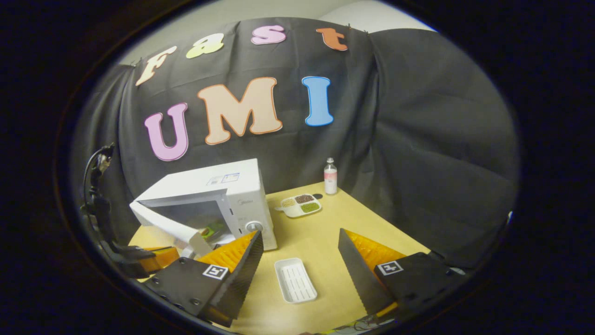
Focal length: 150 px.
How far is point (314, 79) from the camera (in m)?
0.59
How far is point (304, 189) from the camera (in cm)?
76.2
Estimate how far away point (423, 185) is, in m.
0.57
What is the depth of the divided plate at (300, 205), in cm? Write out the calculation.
True span ≈ 17.0 cm
Edge pixels: (278, 210), (318, 201)
Span in the image = √((318 − 278)² + (210 − 201)²) = 41 px
Distance from the camera = focal length × true span / span in the image = 150 × 17.0 / 41 = 62.2 cm
